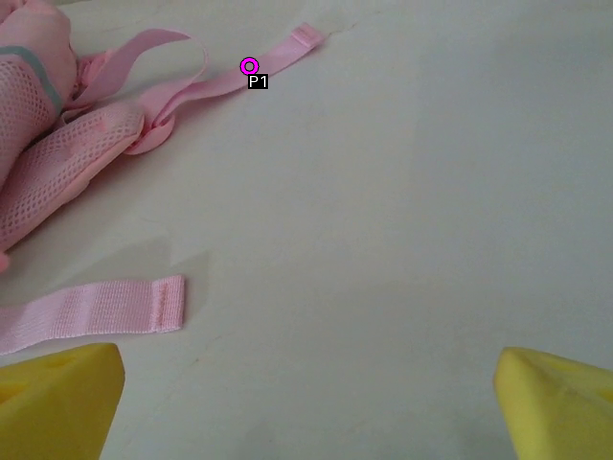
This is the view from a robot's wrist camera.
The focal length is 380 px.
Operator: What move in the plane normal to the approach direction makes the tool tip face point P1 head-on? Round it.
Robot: Left by 4 cm / up by 6 cm
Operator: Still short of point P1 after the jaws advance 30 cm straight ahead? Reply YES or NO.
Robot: NO
